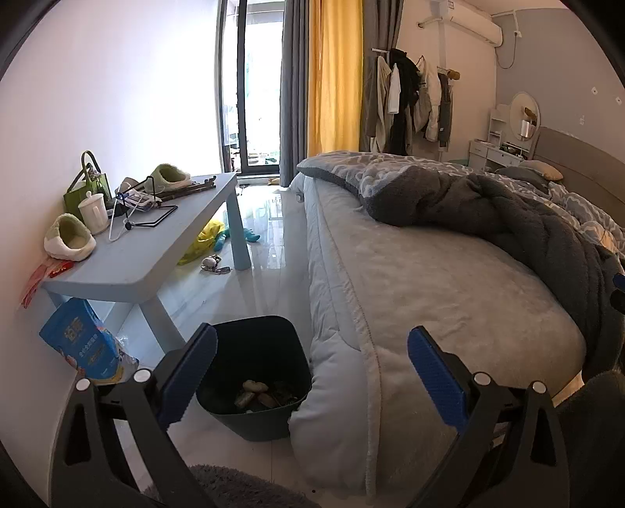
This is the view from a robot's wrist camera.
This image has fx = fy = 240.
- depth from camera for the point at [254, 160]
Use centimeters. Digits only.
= 236.5
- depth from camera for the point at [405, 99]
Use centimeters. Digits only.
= 152.0
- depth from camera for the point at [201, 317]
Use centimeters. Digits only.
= 86.6
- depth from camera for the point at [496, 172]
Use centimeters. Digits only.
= 136.1
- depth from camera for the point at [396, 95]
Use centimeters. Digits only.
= 147.6
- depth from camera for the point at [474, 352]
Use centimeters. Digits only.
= 23.5
